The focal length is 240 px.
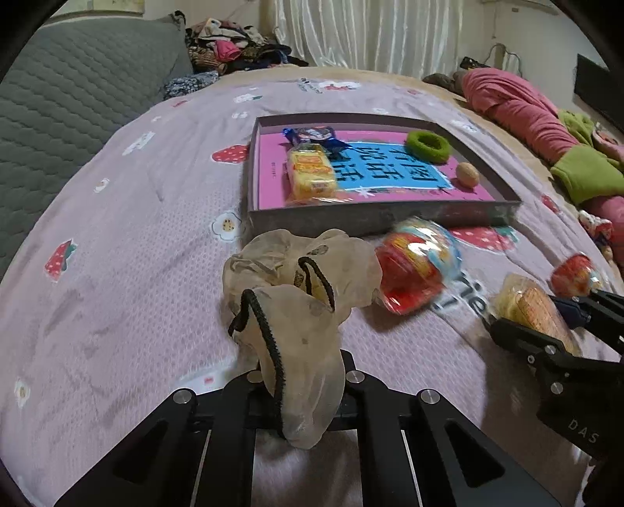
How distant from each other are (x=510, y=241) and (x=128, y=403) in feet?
1.179

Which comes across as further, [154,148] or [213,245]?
[154,148]

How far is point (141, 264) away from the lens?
163mm

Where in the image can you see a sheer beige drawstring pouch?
(296, 281)

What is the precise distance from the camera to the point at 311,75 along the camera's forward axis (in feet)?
2.678

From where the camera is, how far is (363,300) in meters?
0.103

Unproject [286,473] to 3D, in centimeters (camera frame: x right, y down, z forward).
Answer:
(-1.0, 9.9, 8.4)

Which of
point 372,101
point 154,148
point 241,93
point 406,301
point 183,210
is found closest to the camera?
point 406,301

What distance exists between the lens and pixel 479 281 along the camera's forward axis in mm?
159

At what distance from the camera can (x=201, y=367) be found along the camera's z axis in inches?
4.63

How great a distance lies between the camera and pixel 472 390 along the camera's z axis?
105 mm

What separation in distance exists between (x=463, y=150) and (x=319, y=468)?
0.411m

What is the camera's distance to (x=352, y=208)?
0.576 ft

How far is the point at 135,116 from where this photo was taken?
0.571 metres

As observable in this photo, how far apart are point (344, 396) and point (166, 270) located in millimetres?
153

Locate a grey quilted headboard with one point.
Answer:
(70, 101)

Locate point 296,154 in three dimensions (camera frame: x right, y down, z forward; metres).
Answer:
(-0.011, -0.114, 0.225)

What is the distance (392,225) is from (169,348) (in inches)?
7.51

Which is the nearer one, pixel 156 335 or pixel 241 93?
pixel 156 335
